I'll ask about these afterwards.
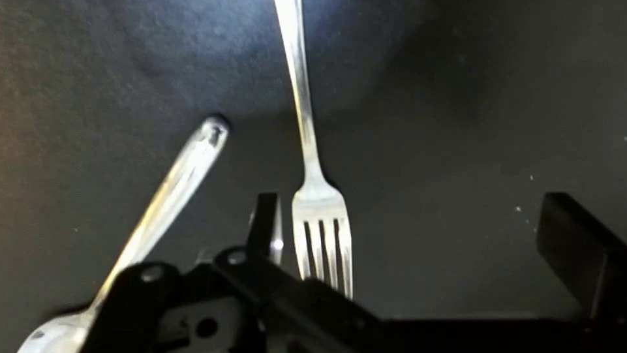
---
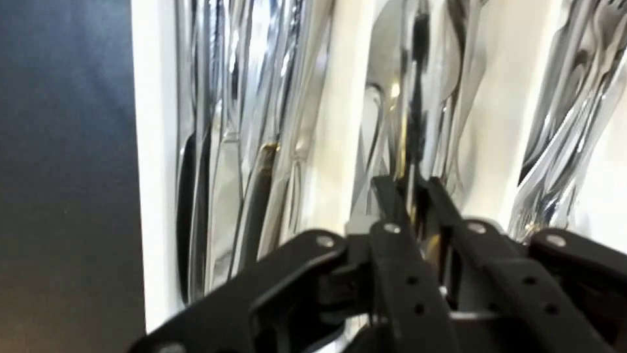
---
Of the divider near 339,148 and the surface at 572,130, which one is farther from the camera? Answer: surface at 572,130
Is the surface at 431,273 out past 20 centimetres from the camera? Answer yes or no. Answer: no
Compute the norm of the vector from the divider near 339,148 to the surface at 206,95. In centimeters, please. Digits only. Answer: 7.3
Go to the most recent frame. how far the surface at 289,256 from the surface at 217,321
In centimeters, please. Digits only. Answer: 2.6
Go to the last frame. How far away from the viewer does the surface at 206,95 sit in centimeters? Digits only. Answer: 24.1
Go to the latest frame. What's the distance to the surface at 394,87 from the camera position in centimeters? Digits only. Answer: 25.9
